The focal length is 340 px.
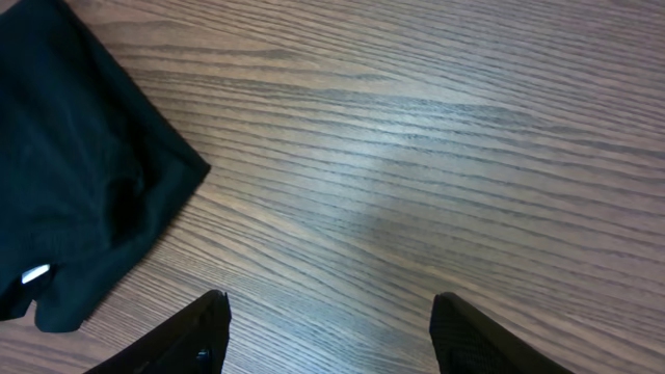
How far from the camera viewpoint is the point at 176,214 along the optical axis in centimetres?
27.6

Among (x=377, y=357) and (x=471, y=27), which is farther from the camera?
(x=377, y=357)

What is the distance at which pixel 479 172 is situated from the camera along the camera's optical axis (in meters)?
0.231

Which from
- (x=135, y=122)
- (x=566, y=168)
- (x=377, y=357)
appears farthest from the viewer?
(x=135, y=122)

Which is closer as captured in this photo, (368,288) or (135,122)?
(368,288)

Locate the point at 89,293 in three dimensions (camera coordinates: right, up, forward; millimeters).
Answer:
(-204, -92, 285)

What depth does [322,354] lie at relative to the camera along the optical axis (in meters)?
0.258

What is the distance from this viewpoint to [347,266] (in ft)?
0.823

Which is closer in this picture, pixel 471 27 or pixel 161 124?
pixel 471 27

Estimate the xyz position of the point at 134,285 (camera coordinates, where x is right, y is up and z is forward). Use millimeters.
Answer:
(-167, -85, 286)

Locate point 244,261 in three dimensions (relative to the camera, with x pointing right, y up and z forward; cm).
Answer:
(-6.7, -6.0, 26.6)

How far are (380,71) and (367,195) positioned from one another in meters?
0.090

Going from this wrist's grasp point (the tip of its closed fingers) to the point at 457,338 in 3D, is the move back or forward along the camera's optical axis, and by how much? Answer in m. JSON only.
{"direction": "back", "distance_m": 0.018}

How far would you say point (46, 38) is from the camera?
0.269m

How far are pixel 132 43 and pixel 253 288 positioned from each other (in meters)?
0.224

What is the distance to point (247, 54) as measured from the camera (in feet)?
0.846

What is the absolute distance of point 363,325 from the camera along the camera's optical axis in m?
0.251

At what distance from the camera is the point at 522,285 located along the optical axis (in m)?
0.228

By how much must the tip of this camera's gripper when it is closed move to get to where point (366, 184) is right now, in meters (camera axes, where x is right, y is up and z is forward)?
(0.027, 0.036, 0.151)

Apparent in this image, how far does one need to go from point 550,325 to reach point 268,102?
25.4cm

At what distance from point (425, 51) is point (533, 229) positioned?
0.465 ft

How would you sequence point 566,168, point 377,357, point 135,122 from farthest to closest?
point 135,122, point 377,357, point 566,168

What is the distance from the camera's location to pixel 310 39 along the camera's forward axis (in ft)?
0.815

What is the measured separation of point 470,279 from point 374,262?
67 mm

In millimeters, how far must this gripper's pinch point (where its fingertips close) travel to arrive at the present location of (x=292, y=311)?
179

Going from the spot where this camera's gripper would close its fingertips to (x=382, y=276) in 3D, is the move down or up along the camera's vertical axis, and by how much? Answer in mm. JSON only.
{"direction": "down", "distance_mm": 32}

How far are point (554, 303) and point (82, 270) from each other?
1.194 feet
